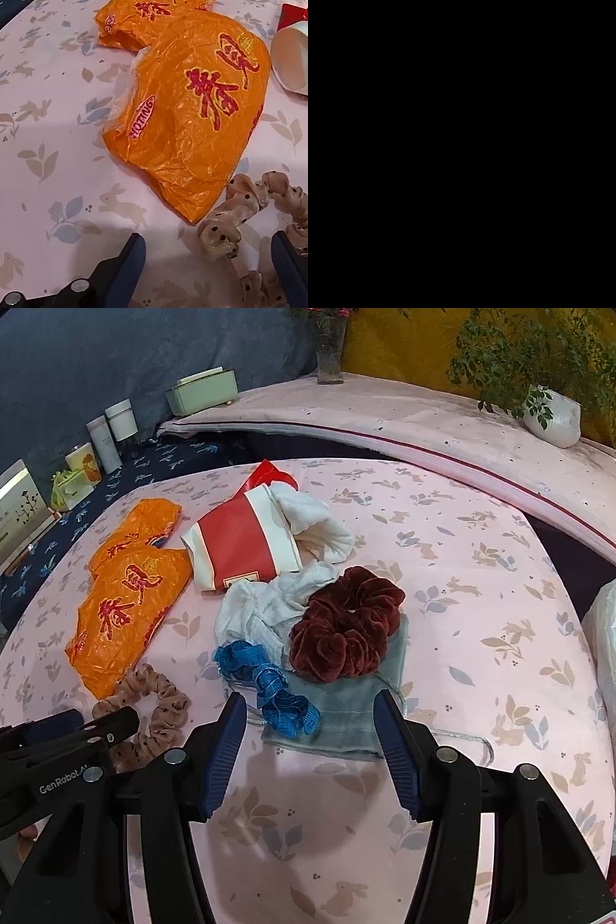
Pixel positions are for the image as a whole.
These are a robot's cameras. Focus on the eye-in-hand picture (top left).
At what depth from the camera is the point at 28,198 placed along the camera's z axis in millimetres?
139

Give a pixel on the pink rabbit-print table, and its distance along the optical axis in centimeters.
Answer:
(4,150), 15.8 centimeters

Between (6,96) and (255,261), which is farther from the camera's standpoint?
(6,96)

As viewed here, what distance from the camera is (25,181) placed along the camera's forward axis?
145 mm

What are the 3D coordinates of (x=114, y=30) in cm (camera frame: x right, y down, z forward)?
(-3.5, -9.6, 17.7)

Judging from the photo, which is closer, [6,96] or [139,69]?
[139,69]

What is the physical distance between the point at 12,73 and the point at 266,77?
0.717 feet

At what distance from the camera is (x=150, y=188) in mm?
137

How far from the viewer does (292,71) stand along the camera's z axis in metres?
0.154

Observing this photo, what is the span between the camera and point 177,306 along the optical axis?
0.347 ft

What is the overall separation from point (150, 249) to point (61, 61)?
0.170m

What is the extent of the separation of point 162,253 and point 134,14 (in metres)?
0.173

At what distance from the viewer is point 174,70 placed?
0.131 meters

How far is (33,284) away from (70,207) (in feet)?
0.166

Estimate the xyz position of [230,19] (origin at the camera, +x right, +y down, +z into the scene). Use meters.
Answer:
(0.049, -0.096, 0.151)

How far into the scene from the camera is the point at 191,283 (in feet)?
0.364

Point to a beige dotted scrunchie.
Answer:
(267, 215)

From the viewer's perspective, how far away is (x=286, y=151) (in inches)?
5.59

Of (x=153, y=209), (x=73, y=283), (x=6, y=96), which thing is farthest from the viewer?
(x=6, y=96)
